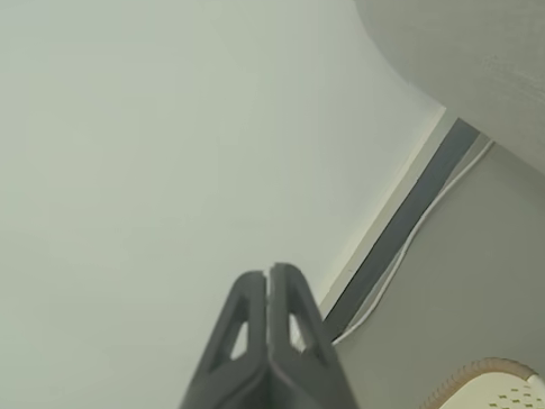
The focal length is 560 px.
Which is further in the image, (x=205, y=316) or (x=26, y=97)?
(x=205, y=316)

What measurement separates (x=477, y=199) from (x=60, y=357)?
2.012ft

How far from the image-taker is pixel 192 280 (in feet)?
2.538

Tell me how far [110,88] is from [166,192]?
15.1 cm

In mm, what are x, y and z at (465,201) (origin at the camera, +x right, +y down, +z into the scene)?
(254, -3, 740)

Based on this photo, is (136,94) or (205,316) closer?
(136,94)

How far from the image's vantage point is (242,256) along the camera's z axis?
770 mm

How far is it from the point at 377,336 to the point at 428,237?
0.164 metres

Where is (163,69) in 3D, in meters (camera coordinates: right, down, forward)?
(-0.123, -0.150, 0.608)

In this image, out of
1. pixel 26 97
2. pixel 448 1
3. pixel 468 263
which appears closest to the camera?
pixel 448 1

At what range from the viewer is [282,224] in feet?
2.498

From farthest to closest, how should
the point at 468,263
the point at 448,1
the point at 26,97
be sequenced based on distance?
the point at 468,263
the point at 26,97
the point at 448,1

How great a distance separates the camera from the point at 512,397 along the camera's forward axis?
1.487 ft

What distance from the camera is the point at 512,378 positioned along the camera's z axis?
0.438 meters

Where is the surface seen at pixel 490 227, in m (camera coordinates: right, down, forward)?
(0.265, 0.029, 0.685)

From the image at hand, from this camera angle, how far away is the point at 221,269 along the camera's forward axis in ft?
2.538

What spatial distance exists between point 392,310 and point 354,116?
0.953ft

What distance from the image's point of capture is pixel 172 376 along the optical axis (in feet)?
2.816

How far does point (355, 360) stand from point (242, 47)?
491 mm

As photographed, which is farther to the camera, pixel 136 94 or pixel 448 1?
pixel 136 94

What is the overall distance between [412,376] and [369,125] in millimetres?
330

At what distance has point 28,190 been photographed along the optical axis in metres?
0.645

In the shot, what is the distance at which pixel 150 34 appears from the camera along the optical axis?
0.585m
